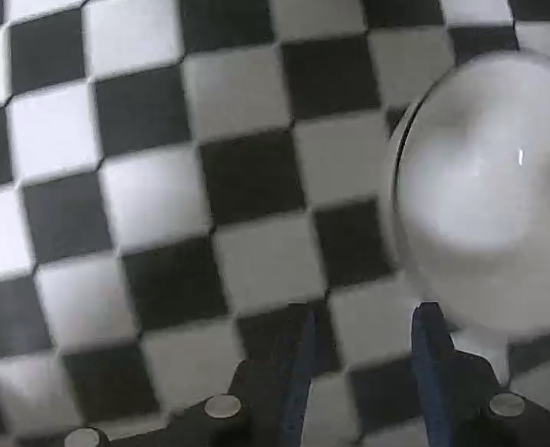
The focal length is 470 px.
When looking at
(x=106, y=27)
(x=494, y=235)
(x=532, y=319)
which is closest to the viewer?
(x=532, y=319)

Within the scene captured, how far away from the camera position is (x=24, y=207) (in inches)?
7.74

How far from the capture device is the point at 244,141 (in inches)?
8.13

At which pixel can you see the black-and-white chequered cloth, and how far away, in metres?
(64,101), 0.196 metres

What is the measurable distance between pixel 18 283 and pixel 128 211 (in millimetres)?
66

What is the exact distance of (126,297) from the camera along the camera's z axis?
204 millimetres

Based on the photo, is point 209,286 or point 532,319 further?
point 209,286

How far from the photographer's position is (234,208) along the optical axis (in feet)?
0.680

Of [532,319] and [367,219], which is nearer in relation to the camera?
[532,319]

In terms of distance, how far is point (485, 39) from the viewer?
0.712ft

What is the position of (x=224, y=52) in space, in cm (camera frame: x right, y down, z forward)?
(-2.5, -7.7, 20.4)

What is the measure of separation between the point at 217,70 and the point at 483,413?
0.178m

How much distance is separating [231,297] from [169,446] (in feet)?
0.449

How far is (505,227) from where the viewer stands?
219 mm

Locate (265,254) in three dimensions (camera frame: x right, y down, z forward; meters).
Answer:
(-0.005, 0.014, 0.209)

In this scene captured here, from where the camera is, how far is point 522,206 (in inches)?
8.51

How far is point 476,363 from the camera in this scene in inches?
3.49

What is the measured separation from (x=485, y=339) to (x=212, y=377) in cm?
13.9
